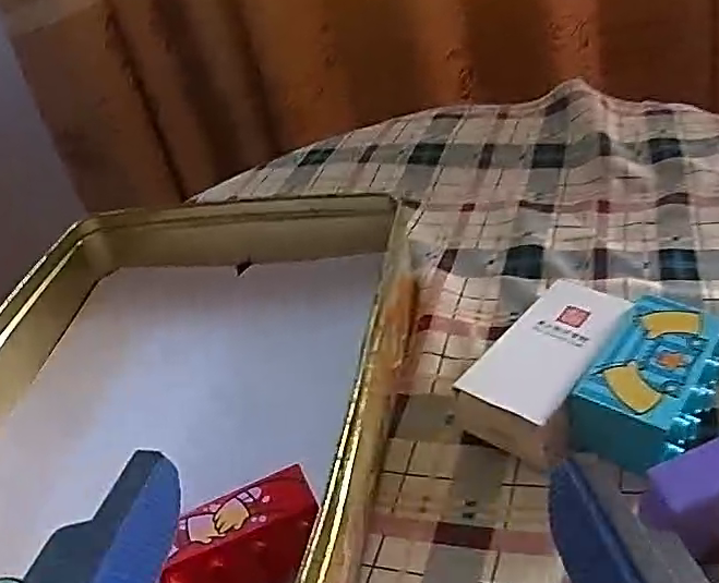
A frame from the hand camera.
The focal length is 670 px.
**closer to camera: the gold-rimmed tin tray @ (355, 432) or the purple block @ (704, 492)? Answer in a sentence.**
The purple block is nearer.

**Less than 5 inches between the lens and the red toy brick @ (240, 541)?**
no

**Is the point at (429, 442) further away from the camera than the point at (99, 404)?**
no

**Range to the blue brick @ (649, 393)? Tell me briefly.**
8.4 inches.

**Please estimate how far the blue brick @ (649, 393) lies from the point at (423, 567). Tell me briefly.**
About 3.9 inches, straight-line.

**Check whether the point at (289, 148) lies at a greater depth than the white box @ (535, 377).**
yes

